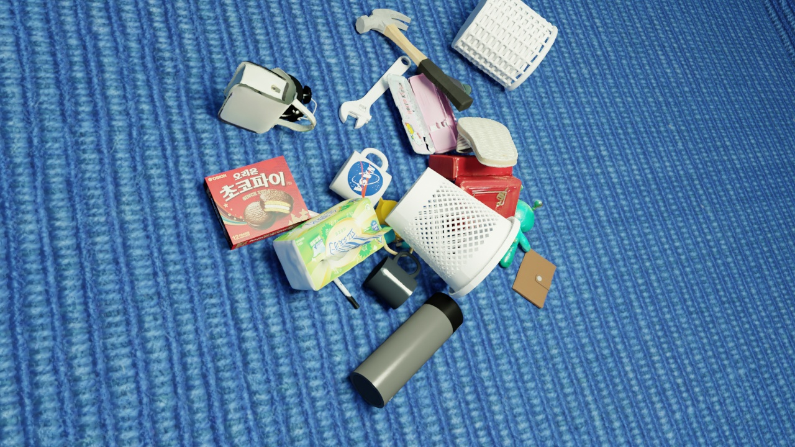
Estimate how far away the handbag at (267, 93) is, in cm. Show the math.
Edges: (218, 116), (314, 116)
Actual size ≈ 18.3 cm
Size in the image = 314 - 218 = 96 px
Focal length ≈ 570 px
Distance = focal length · actual size / size in the image = 570 · 18.3 / 96 = 108.7 cm
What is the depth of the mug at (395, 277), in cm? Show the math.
Edges: (414, 255), (380, 299)
Actual size ≈ 10.8 cm
Size in the image = √((414 - 380)² + (299 - 255)²) = 56 px
Distance = focal length · actual size / size in the image = 570 · 10.8 / 56 = 109.9 cm
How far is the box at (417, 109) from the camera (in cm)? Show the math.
Edges: (413, 76), (442, 153)
Actual size ≈ 19.0 cm
Size in the image = √((442 - 413)² + (153 - 76)²) = 82 px
Distance = focal length · actual size / size in the image = 570 · 19.0 / 82 = 132.1 cm
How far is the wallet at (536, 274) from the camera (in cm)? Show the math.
Edges: (542, 256), (526, 299)
Actual size ≈ 10.6 cm
Size in the image = √((542 - 526)² + (299 - 256)²) = 46 px
Distance = focal length · actual size / size in the image = 570 · 10.6 / 46 = 131.3 cm
